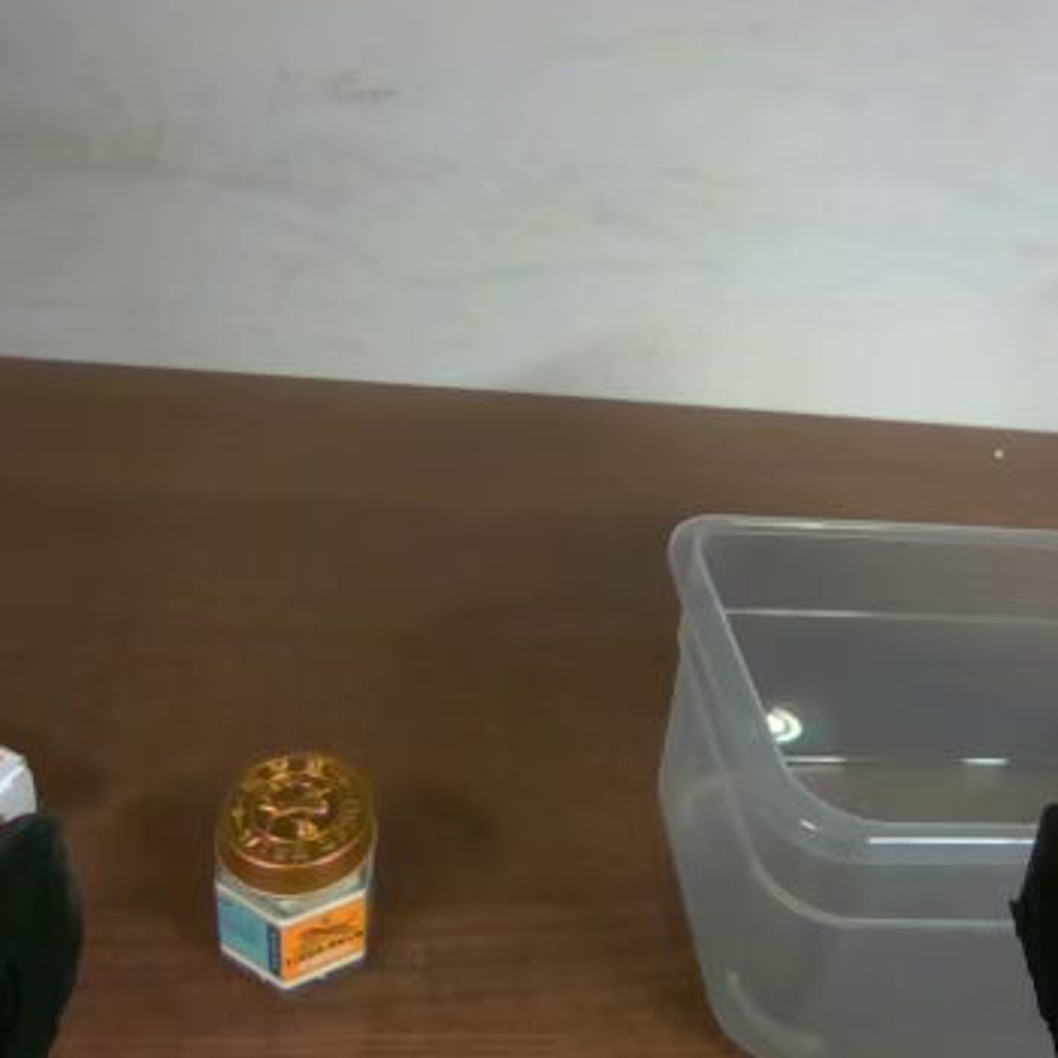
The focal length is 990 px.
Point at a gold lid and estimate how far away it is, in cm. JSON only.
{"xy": [297, 820], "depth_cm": 24.5}
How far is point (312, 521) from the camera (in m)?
0.47
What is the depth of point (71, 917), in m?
0.10
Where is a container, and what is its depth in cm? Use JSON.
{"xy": [983, 669], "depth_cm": 34.8}
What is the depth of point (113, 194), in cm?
55.2
